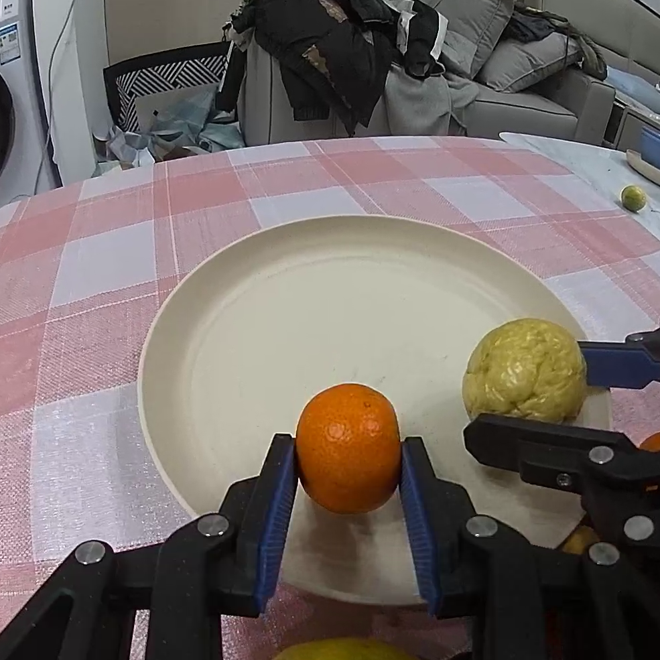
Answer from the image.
With the gripper fingers opening to 5 cm, is the orange at (349, 448) too wide to fit between them? Answer: no
Answer farther or closer: relative to the camera, which way must the orange at (349, 448) move to reach the cream plate at (292, 296)? Answer: farther
To get to the orange at (349, 448), what vertical direction in the photo does the cream plate at (292, 296) need to move in? Answer: down
